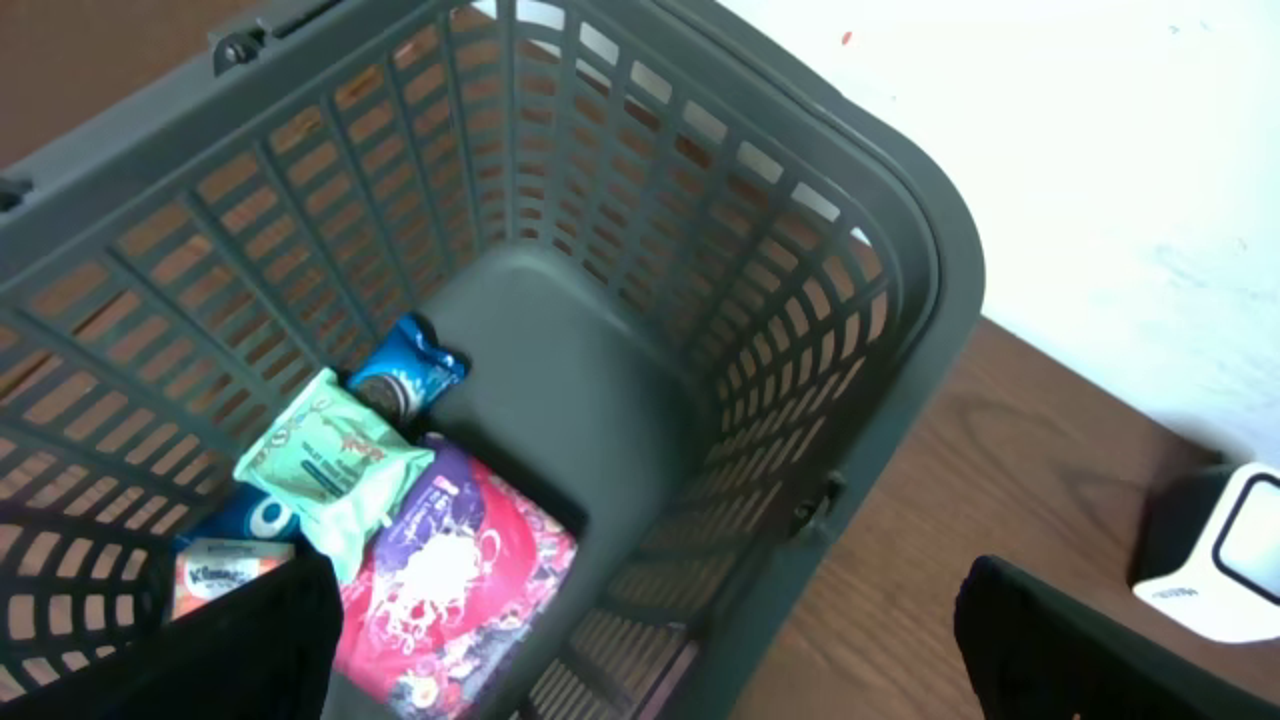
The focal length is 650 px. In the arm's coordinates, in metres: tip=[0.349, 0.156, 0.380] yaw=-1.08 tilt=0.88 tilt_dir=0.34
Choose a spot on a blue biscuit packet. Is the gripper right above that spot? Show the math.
Blue biscuit packet: pixel (411, 371)
Spot straight below the gripper: (537, 626)
Error right in the picture: about -0.098 m
Error up in the picture: about 0.158 m
Picture right, in the arm's axes = (cos(yaw), sin(yaw)) = (cos(-1.08), sin(-1.08)) = (0.471, -0.882)
Picture up, in the arm's axes = (-sin(yaw), cos(yaw)) = (0.882, 0.471)
Move = error right * picture right + error up * picture up = -0.098 * (0.471, -0.882) + 0.158 * (0.882, 0.471) = (0.093, 0.161) m
New position = tip + move = (0.349, 0.156) + (0.093, 0.161) = (0.442, 0.317) m
Distance to move = sqrt(0.093^2 + 0.161^2) = 0.186 m
Lined up (within 0.02 m)? 0.186 >= 0.02, so no
